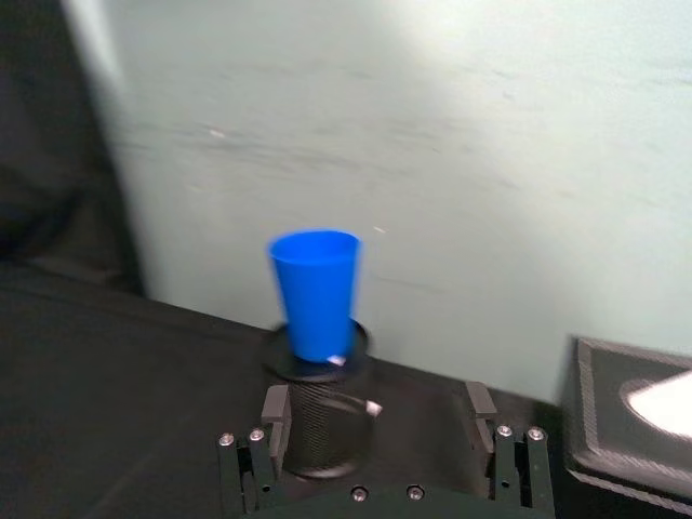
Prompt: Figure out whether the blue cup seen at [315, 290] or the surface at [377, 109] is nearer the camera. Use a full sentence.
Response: Depth-wise, of the surface at [377, 109] and the blue cup seen at [315, 290], the nearer is the blue cup seen at [315, 290].

